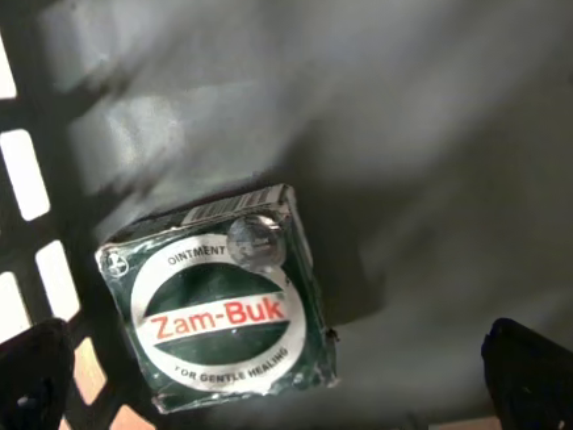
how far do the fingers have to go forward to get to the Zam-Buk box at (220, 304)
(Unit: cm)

3.3

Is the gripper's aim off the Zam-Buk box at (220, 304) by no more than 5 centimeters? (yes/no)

yes

